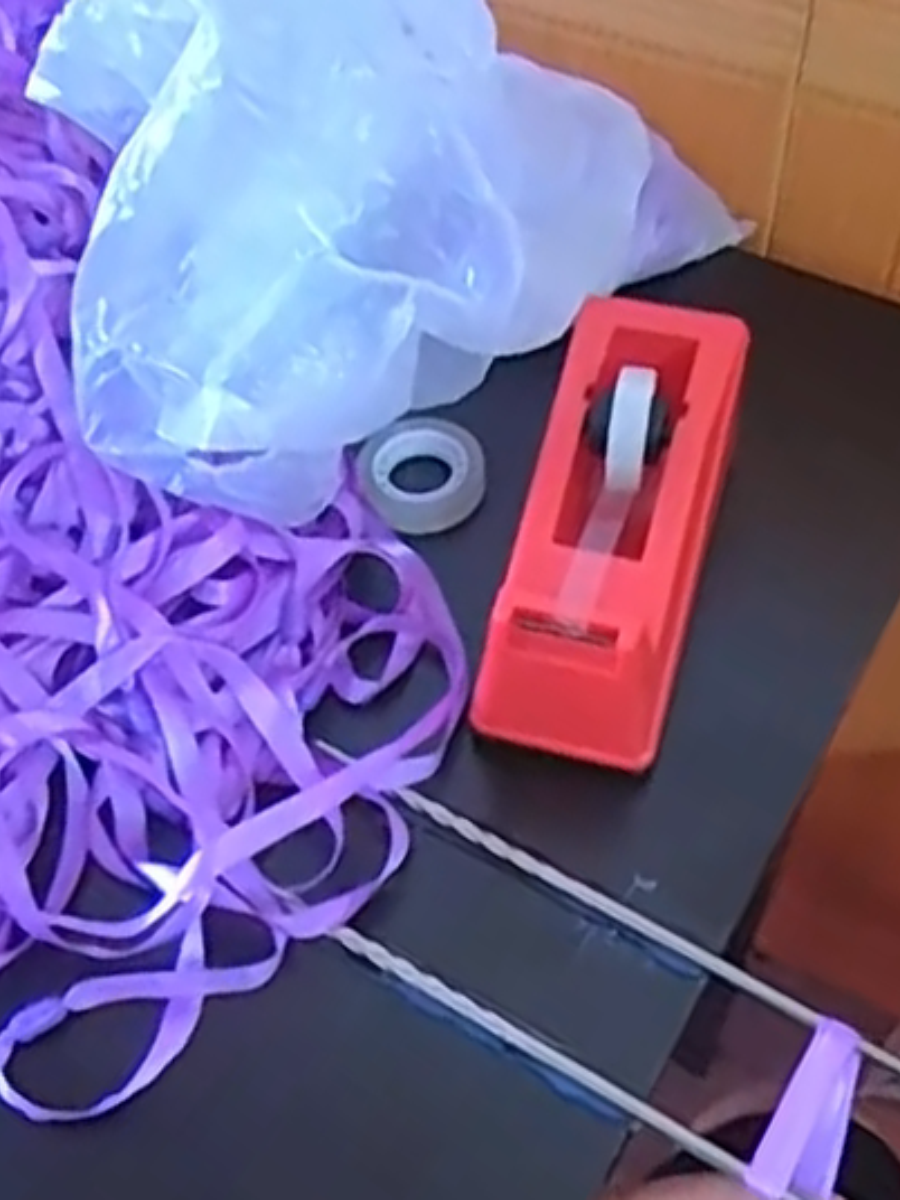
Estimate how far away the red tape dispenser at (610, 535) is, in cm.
44.6
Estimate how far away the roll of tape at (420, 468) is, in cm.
50.2
